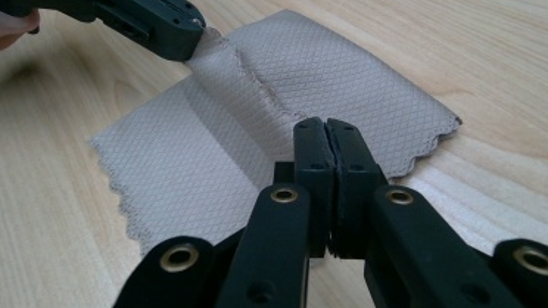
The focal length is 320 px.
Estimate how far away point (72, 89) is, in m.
0.20
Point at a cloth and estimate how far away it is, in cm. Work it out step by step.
Pixel: (190, 152)
Endpoints: (108, 173), (392, 70)
Span in pixels = √((392 - 108)² + (173 - 70)²) = 302 px
Real span ≈ 15.0 cm
Depth = focal length × real span / span in pixels = 320 × 15.0 / 302 = 15.9 cm
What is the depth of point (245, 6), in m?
0.22
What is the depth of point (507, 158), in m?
0.14
